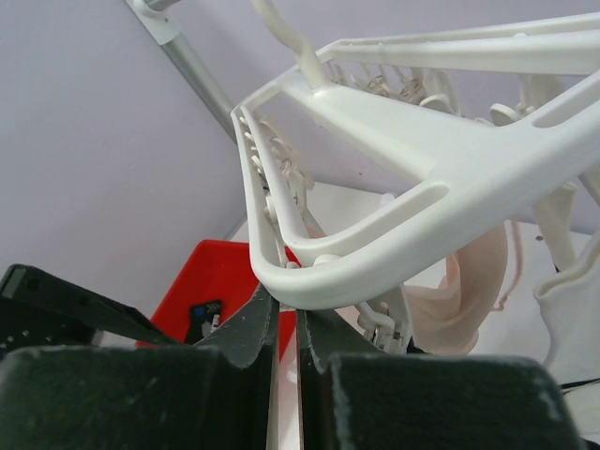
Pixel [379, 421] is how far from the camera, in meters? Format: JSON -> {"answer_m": 0.031}
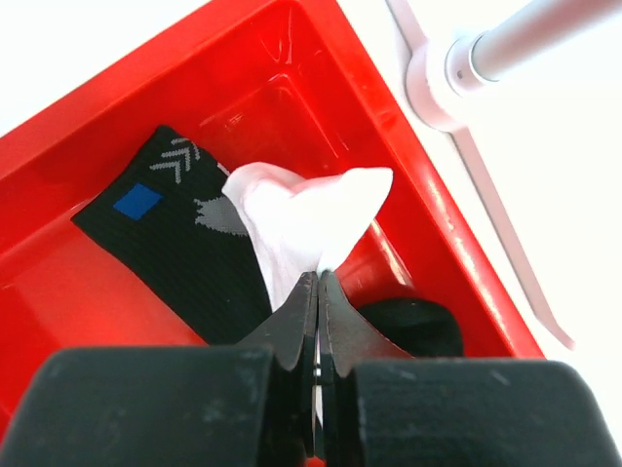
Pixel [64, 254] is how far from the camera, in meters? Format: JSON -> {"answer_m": 0.218}
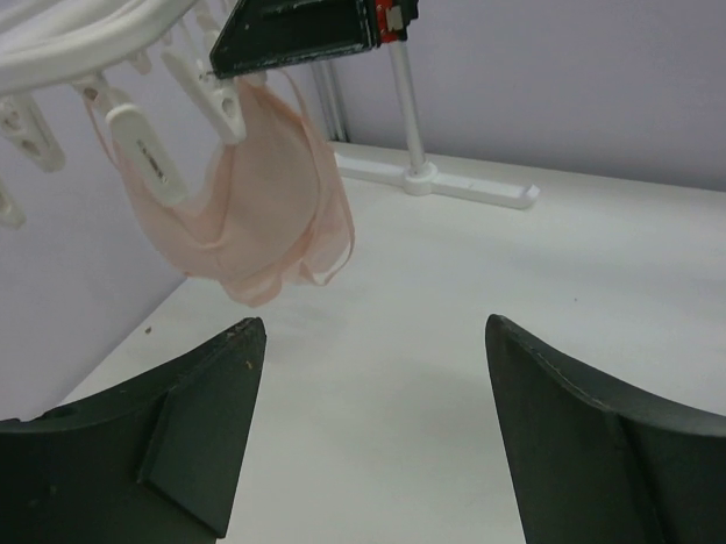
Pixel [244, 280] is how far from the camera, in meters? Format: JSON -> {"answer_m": 0.377}
